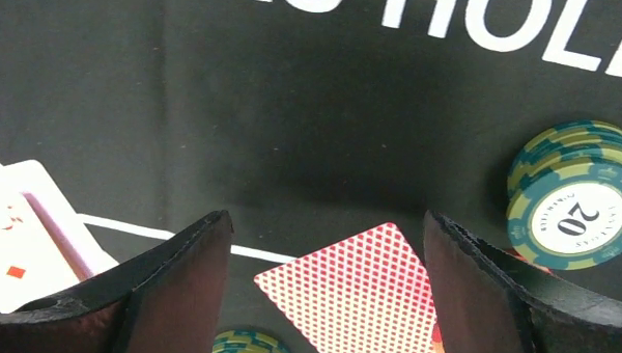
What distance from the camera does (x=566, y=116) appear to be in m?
0.129

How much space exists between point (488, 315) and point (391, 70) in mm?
72

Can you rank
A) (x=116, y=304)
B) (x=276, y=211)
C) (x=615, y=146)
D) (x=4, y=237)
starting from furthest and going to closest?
(x=4, y=237) → (x=276, y=211) → (x=615, y=146) → (x=116, y=304)

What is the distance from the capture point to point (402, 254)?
16.6cm

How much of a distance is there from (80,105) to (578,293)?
0.490 feet

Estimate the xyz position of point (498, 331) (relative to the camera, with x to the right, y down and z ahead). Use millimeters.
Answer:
(36, 30, 86)

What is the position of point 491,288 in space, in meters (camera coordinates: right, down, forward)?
(0.036, 0.022, 0.089)

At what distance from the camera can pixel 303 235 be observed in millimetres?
167

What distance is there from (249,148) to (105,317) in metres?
0.087

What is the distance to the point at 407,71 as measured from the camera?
128 millimetres

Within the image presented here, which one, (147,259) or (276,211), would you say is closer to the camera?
(147,259)

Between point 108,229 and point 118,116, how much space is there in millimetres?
52

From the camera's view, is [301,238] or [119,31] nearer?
[119,31]

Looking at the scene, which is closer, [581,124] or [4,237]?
[581,124]

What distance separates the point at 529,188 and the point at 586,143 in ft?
0.067

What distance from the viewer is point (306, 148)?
0.147 meters

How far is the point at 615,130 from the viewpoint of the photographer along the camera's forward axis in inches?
5.00

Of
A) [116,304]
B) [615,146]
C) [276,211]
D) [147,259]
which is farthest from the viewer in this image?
[276,211]

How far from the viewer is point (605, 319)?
2.61 inches

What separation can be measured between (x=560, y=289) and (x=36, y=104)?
160mm

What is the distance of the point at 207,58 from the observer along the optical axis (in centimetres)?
13.4

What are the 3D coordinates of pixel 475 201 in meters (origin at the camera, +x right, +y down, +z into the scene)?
(0.055, 0.009, 0.150)

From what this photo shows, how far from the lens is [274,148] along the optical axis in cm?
14.9
